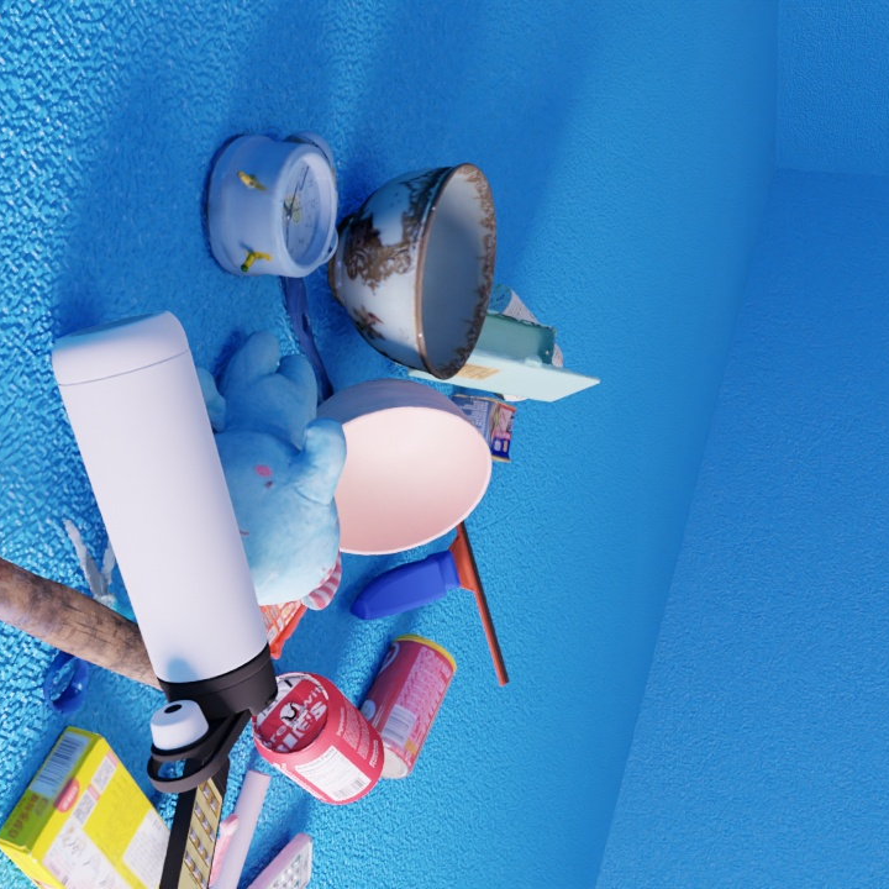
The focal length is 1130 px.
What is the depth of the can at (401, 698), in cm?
106.4
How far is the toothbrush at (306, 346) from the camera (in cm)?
81.9
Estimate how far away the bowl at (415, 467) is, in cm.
85.1
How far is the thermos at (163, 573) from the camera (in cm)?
58.8
